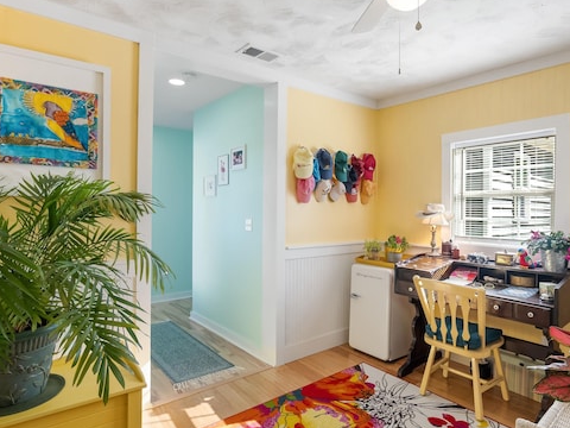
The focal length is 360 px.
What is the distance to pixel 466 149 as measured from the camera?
3090mm

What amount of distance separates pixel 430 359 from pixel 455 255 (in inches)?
35.9

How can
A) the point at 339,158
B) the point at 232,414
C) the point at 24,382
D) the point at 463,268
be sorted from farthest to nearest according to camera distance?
the point at 339,158, the point at 463,268, the point at 232,414, the point at 24,382

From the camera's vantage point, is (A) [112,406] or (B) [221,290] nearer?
(A) [112,406]

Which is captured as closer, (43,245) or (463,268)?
(43,245)

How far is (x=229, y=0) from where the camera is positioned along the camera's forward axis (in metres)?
1.97

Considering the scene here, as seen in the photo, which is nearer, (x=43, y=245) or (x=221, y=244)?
(x=43, y=245)

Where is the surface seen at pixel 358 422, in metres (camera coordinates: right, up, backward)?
(0.47, -1.31, -2.29)

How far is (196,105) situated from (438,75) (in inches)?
102

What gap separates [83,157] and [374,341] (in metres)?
2.64

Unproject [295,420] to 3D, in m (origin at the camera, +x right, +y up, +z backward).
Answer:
(0.07, -1.30, -2.32)

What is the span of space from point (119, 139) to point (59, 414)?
4.96 ft

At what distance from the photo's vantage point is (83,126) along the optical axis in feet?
7.07

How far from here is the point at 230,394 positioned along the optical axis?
2.66 m

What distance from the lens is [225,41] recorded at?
8.10 feet

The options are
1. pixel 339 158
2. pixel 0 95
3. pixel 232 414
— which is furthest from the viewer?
pixel 339 158

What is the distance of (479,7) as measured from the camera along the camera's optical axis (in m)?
1.94

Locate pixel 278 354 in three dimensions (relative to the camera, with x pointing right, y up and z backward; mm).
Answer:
(-48, -1187, -3084)

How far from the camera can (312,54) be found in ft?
8.67

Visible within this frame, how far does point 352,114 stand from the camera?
11.8 feet

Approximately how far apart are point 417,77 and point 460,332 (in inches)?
82.7

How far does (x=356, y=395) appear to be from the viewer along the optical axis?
8.51 feet

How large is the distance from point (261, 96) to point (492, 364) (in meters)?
2.95
